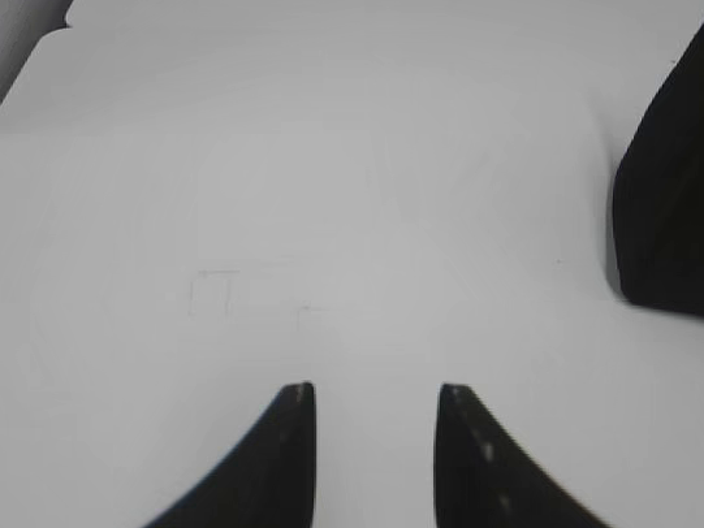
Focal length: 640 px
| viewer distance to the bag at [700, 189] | 325 mm |
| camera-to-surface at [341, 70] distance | 566 mm |
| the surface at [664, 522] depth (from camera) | 306 mm |
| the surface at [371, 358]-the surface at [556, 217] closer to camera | the surface at [371, 358] |
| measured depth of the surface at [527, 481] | 84 mm |
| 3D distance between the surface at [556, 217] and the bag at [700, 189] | 120 mm |
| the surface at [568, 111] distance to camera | 518 mm |
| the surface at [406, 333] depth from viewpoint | 378 mm |
